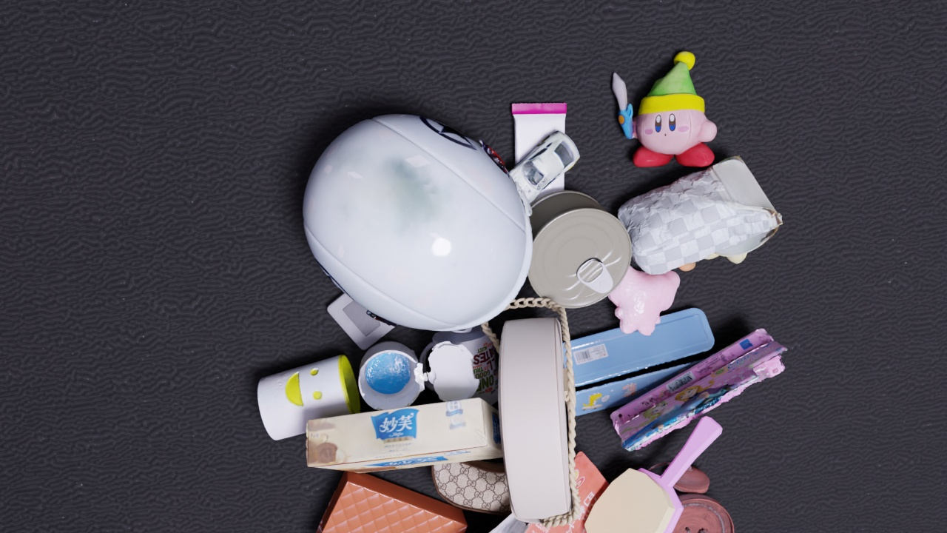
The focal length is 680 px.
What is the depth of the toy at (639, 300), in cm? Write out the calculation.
Endpoints: (608, 296), (675, 296)
Physical size ~ 8.7 cm
Size in pixels = 675 - 608 = 67 px
Distance = focal length * physical size / size in pixels = 680 * 8.7 / 67 = 88.3 cm
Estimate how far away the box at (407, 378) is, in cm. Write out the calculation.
Endpoints: (357, 380), (472, 363)
Physical size ~ 14.0 cm
Size in pixels = sqrt((472 - 357)**2 + (380 - 363)**2) = 116 px
Distance = focal length * physical size / size in pixels = 680 * 14.0 / 116 = 82.1 cm
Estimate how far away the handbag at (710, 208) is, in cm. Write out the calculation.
Endpoints: (633, 260), (772, 203)
Physical size ~ 18.5 cm
Size in pixels = sqrt((772 - 633)**2 + (260 - 203)**2) = 150 px
Distance = focal length * physical size / size in pixels = 680 * 18.5 / 150 = 83.9 cm
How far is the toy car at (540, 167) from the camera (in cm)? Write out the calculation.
Endpoints: (518, 190), (574, 142)
Physical size ~ 8.9 cm
Size in pixels = sqrt((574 - 518)**2 + (190 - 142)**2) = 74 px
Distance = focal length * physical size / size in pixels = 680 * 8.9 / 74 = 81.8 cm
